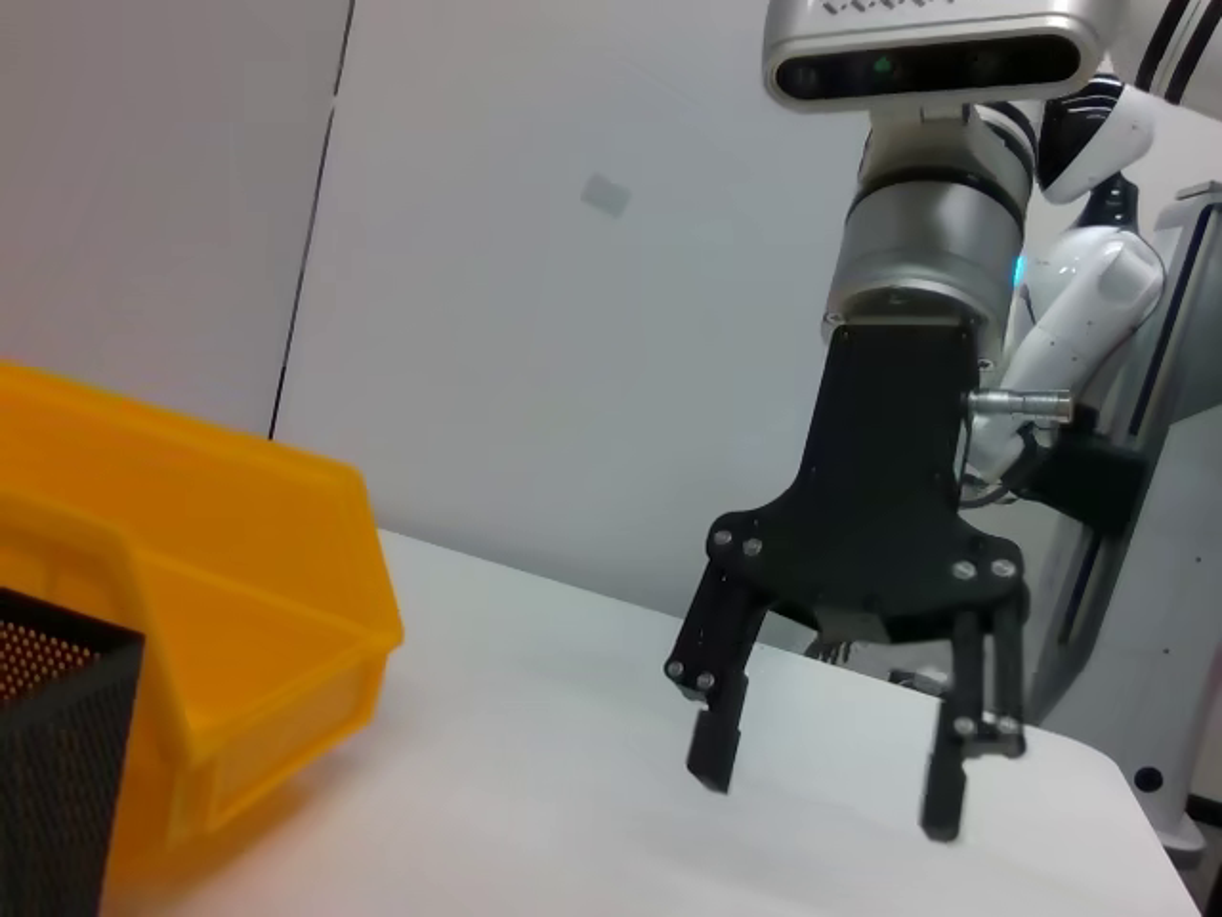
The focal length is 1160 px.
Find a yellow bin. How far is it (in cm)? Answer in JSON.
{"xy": [212, 633], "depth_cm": 48.0}
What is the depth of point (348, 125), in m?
0.79
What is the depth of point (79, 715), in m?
0.28
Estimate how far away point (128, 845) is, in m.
0.35
